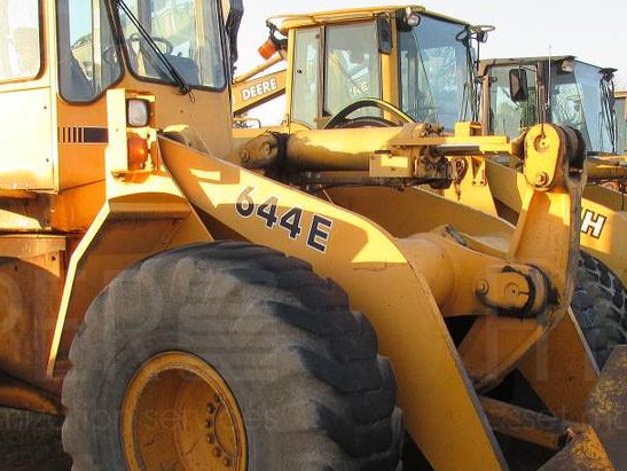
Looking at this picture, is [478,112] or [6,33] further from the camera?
[478,112]

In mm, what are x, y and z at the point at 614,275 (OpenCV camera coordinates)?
(1720, 226, 5684)

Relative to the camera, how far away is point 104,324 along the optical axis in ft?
12.8

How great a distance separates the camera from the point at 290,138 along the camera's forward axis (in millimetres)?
5680

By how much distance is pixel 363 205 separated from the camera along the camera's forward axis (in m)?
5.68

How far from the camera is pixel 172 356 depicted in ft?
12.2

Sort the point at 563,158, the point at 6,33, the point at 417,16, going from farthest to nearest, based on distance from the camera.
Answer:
the point at 417,16 → the point at 6,33 → the point at 563,158

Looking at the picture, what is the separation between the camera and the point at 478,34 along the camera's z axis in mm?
9535

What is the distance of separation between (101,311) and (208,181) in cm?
70

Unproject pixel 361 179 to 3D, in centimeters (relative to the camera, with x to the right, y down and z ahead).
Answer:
(26, -30, 549)

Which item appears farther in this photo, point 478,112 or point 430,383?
point 478,112

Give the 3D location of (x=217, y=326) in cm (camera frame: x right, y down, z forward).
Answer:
(-33, 31, 353)

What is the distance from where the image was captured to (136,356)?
3.81m

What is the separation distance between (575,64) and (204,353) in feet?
29.4

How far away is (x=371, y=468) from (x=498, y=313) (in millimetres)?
1127

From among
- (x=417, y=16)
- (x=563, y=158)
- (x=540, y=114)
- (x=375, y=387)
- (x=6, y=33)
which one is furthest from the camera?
(x=540, y=114)

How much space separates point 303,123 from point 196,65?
12.6 ft

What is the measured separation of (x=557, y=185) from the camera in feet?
13.2

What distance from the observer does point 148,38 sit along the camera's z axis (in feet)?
16.2

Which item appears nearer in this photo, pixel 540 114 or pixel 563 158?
pixel 563 158

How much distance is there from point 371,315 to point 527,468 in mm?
1434

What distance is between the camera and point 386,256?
3.65m

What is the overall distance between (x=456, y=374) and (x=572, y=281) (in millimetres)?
889
